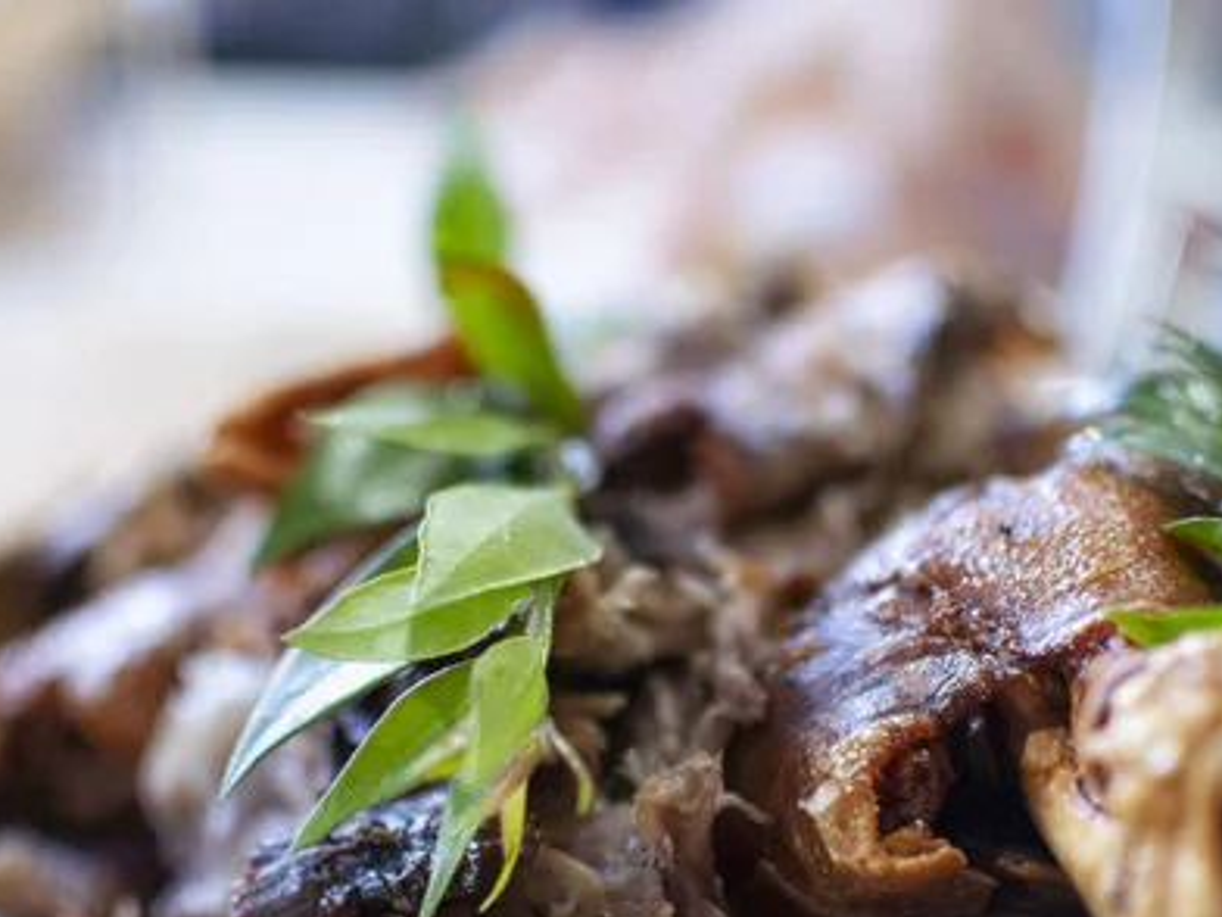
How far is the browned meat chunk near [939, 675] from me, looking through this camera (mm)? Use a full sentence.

The browned meat chunk near [939, 675] has a depth from the camera of 356 millimetres.

